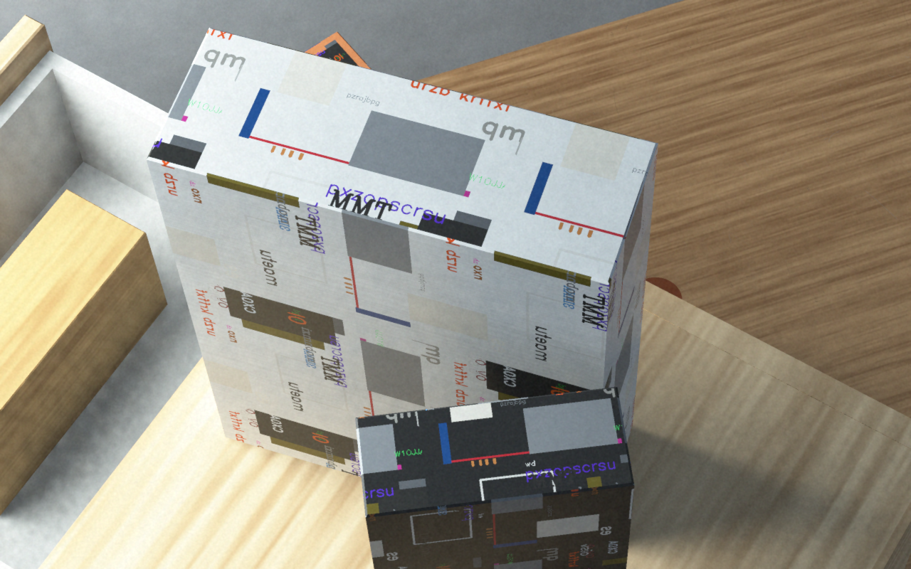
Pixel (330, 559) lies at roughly 887 mm from the camera.
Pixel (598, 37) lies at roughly 1478 mm from the camera.
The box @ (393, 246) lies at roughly 724 mm from the camera.
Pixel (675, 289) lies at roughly 1235 mm from the camera.
